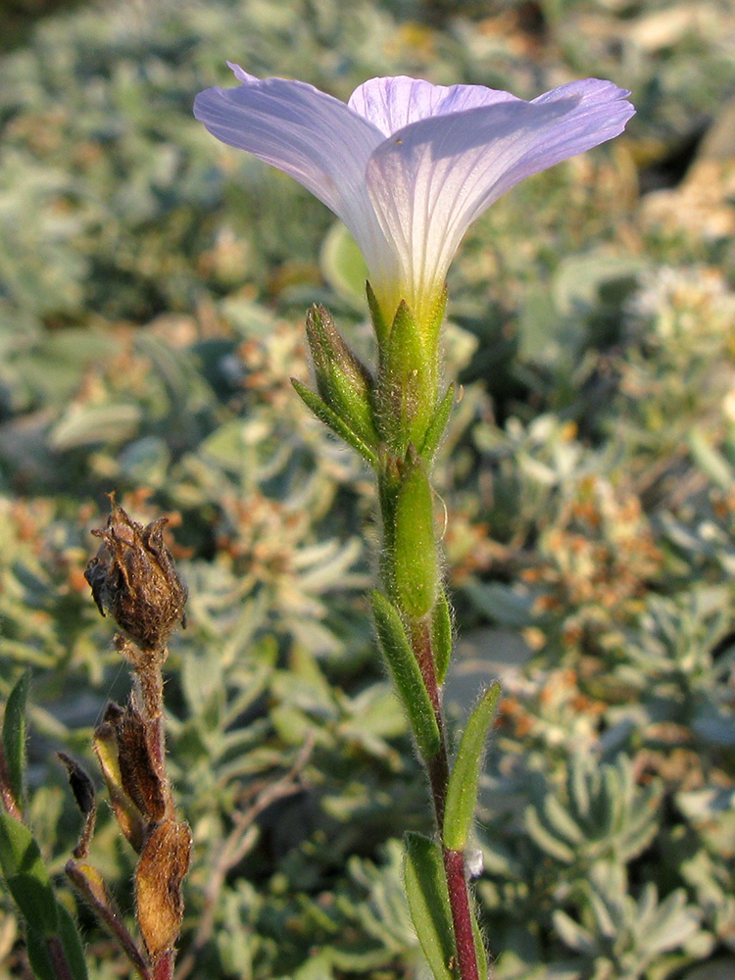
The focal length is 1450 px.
If you measured the dried seed capsule seen at x=137, y=580 with a tape, what would you get along its longest side?
=> around 1.1 cm
how big is the pale blue flower seen at x=410, y=159 lengthwise
=> around 2.9 cm
